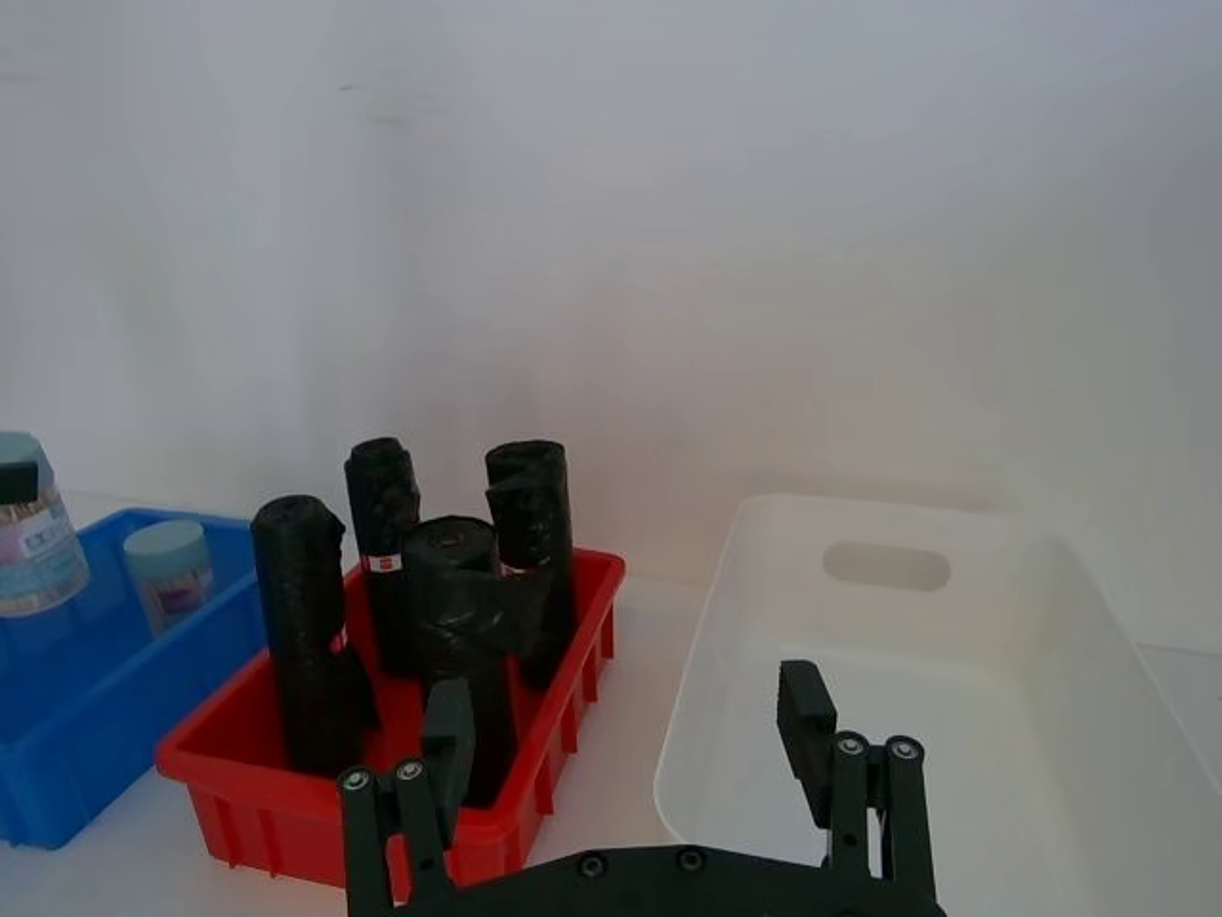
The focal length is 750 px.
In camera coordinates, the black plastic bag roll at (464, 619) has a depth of 33.5 cm.
